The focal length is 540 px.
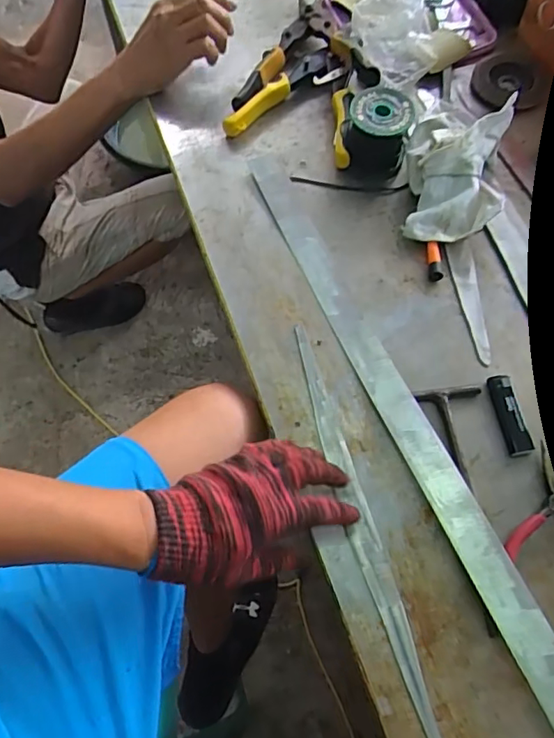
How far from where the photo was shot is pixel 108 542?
0.357m

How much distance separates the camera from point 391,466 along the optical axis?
0.509 meters

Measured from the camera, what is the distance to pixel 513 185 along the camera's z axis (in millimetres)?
659

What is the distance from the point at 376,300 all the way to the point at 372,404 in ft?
0.395

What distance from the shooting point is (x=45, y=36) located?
3.841 feet

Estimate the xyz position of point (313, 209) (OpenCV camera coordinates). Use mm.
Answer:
(42, -185, 644)

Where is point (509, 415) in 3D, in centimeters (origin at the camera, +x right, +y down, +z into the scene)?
(22.4, 4.5, 52.0)

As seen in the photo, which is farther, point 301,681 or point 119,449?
point 301,681

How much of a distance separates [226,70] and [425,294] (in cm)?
40.2

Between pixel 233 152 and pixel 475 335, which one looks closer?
pixel 475 335

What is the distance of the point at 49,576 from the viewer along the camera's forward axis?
1.368 ft

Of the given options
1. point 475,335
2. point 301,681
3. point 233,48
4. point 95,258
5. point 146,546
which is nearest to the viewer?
point 146,546

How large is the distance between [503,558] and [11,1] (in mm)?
2405

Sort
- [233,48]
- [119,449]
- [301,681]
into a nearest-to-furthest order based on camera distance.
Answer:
[119,449], [233,48], [301,681]

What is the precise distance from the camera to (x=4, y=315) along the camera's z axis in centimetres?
144.7

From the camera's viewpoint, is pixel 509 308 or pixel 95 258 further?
pixel 95 258

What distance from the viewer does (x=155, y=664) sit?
1.458ft

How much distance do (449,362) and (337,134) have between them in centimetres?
31.2

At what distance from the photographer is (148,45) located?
67.9 centimetres

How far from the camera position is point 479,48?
762mm

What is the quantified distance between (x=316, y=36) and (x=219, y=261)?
1.167 ft

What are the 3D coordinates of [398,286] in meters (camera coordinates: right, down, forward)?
(0.132, -0.089, 0.594)

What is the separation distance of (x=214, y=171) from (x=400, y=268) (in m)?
0.253
